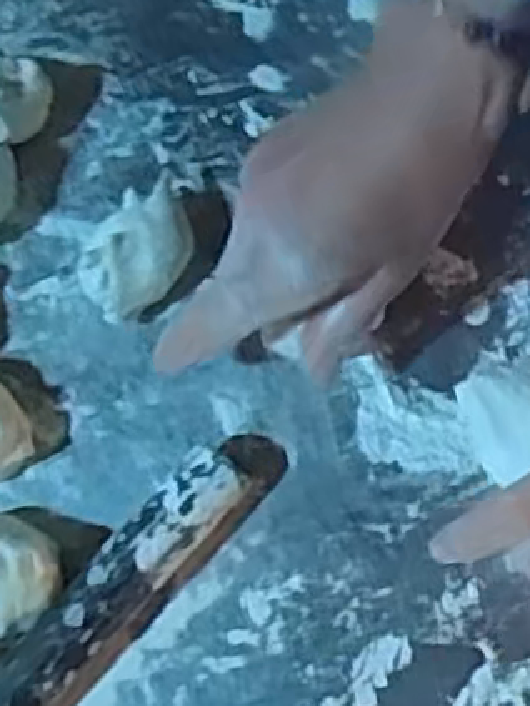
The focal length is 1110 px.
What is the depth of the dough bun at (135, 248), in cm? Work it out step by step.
Opposite edges: (176, 194), (91, 301)
Real span ≈ 5.9 cm
Apparent span = √((176 - 91)² + (301 - 194)²) = 137 px
Depth = focal length × real span / apparent span = 1110 × 5.9 / 137 = 47.8 cm
